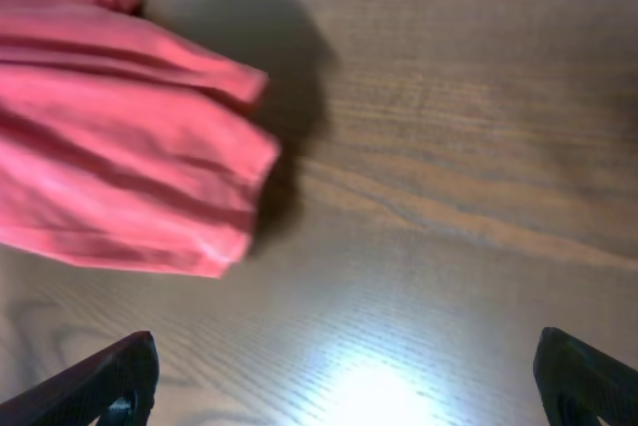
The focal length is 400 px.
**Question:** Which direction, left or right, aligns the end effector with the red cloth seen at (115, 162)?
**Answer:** left

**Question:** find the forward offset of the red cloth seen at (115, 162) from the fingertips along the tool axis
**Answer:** 18.2 cm

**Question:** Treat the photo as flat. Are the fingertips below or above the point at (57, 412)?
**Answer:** above

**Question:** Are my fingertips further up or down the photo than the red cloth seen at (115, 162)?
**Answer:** down

